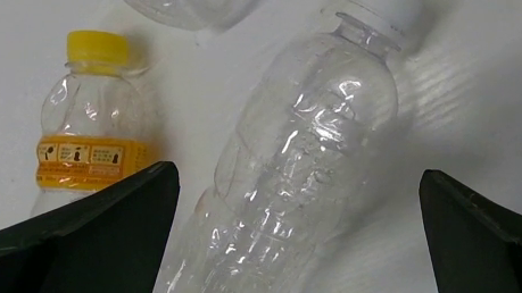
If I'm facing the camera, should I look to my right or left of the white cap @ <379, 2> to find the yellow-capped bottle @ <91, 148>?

Right

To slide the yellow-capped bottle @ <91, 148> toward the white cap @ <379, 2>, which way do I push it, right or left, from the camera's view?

Right

